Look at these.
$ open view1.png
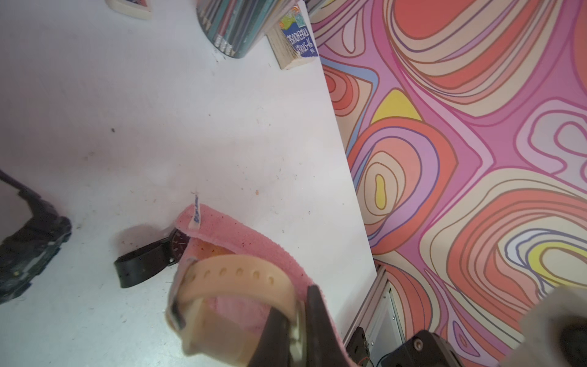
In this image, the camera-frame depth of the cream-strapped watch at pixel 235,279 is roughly 74 mm.
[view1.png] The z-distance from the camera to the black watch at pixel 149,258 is 179 mm.
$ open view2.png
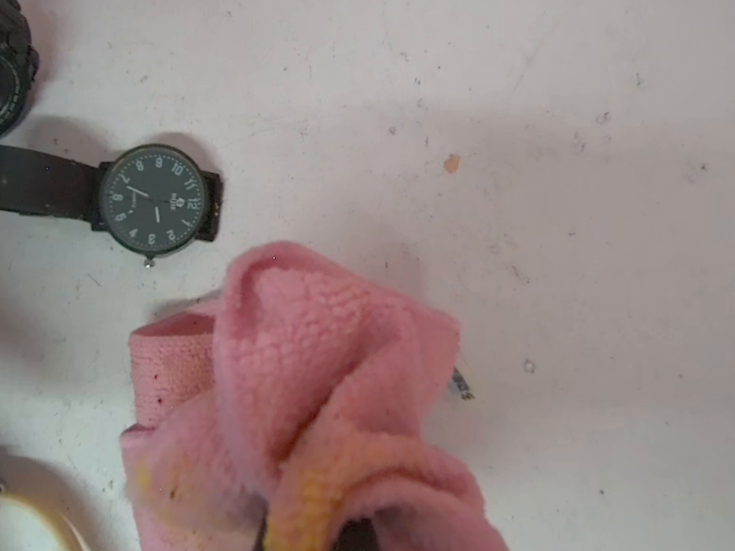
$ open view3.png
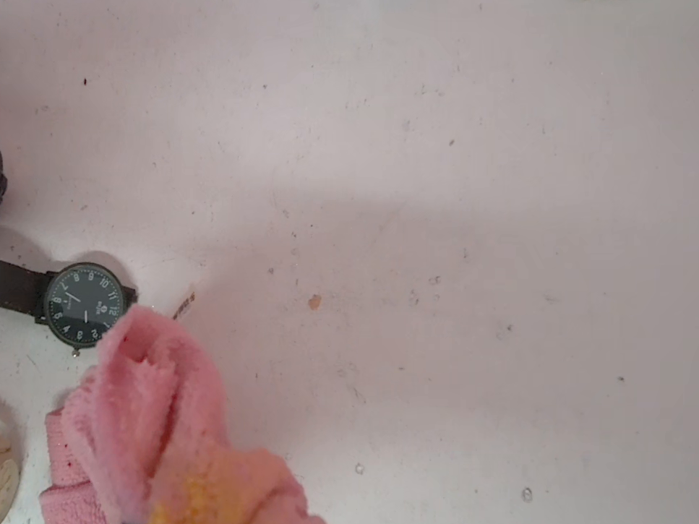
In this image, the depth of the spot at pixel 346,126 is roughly 286 mm.
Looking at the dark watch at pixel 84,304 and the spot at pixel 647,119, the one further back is the spot at pixel 647,119.
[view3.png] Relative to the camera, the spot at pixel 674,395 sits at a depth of 295 mm.
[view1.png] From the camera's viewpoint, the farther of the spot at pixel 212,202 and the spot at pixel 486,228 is the spot at pixel 486,228.
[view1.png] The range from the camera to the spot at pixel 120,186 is 195 mm.
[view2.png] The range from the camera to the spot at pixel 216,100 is 207 mm.
